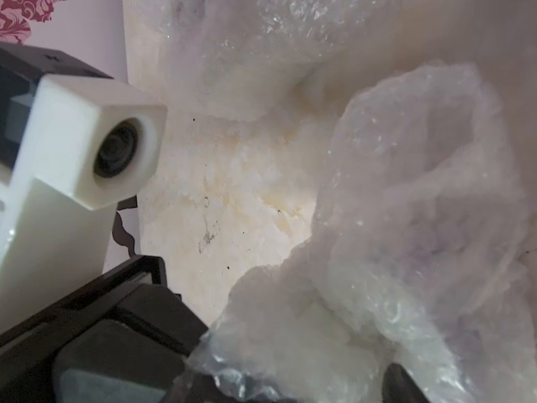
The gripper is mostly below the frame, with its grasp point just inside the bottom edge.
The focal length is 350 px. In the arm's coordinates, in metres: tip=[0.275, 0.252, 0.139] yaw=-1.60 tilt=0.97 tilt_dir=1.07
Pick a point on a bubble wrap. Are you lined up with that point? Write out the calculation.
Bubble wrap: at (258, 1)
Going straight down, the gripper lands at: (505, 286)
Error right in the picture ≈ -0.087 m
Error up in the picture ≈ 0.133 m
Picture right, in the arm's axes = (cos(yaw), sin(yaw)) = (cos(-1.60), sin(-1.60)) = (-0.029, -1.000)
Picture up, in the arm's axes = (-sin(yaw), cos(yaw)) = (1.000, -0.029)
Move = error right × picture right + error up × picture up = -0.087 × (-0.029, -1.000) + 0.133 × (1.000, -0.029) = (0.136, 0.083) m
New position = tip + move = (0.275, 0.252) + (0.136, 0.083) = (0.411, 0.335) m
Length of the move = √(0.136² + 0.083²) = 0.159 m
Lined up (within 0.02 m)? 0.159 ≥ 0.02, so no
